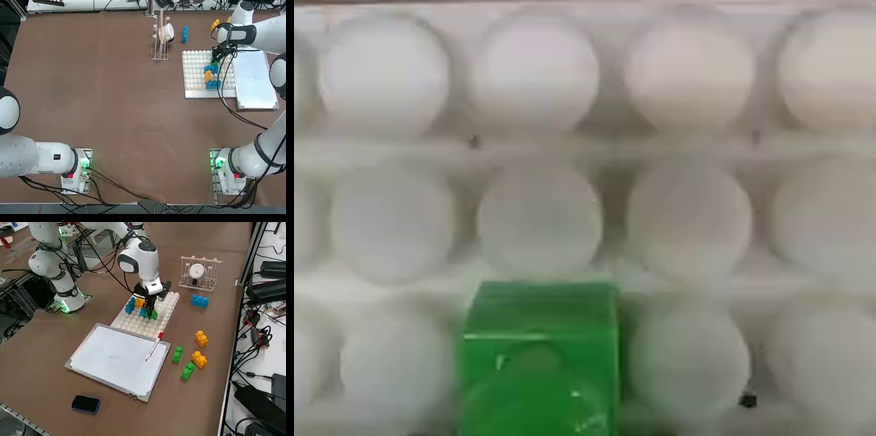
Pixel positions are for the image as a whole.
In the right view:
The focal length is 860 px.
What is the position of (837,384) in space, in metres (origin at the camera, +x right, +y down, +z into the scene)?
(0.055, 0.036, 0.185)

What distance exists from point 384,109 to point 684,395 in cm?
8.9

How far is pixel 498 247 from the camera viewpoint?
0.604ft

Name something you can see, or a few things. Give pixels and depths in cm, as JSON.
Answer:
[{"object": "white baseplate", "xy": [855, 226], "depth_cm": 17.8}, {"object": "small green block", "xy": [538, 412], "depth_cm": 13.2}]

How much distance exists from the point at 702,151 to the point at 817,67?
30 millimetres

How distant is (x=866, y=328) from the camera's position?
18.2cm

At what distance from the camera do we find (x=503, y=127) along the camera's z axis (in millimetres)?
181

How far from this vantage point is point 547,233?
0.600 ft

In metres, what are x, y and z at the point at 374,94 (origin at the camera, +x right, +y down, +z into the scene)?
(-0.043, -0.026, 0.177)

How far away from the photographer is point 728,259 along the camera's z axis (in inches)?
7.10

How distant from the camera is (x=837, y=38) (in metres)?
0.170

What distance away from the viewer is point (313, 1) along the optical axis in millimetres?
209

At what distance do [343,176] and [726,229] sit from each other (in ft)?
0.273

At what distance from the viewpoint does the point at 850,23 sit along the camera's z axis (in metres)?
0.170

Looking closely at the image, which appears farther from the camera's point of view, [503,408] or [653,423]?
[653,423]

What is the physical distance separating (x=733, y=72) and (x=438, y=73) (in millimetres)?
60

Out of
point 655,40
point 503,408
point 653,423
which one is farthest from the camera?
point 653,423

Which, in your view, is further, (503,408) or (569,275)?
(569,275)
